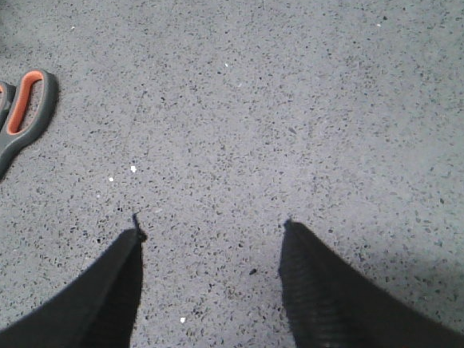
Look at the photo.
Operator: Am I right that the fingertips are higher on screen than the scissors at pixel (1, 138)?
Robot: No.
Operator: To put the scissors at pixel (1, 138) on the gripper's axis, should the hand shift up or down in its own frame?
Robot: Move the gripper down.
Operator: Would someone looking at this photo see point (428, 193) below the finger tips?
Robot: No.
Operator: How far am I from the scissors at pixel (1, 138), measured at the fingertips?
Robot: About 10.3 in straight-line.
